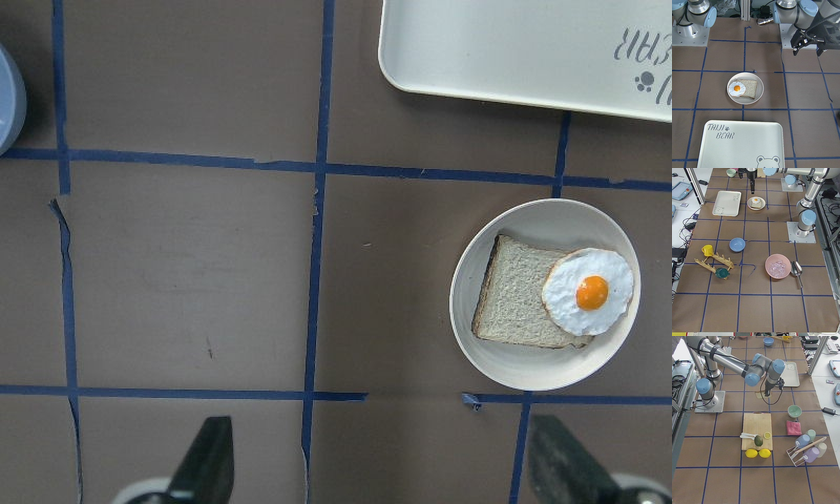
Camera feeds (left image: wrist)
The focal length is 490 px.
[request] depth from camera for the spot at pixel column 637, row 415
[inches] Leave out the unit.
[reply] 21.7
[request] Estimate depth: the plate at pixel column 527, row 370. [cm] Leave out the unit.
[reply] 51.4
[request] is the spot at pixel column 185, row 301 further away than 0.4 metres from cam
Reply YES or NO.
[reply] YES
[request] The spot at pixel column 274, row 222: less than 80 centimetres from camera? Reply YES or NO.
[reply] YES
